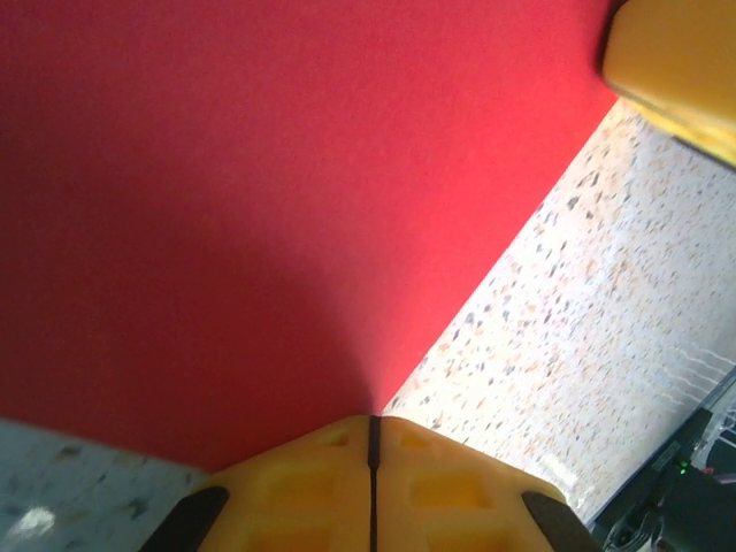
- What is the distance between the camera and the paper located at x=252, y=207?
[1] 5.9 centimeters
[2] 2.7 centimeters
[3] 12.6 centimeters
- 1
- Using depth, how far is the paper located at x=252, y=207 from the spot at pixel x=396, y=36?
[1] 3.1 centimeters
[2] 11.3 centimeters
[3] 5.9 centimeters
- 1
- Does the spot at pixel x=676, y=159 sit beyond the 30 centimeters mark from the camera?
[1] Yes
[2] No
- 2
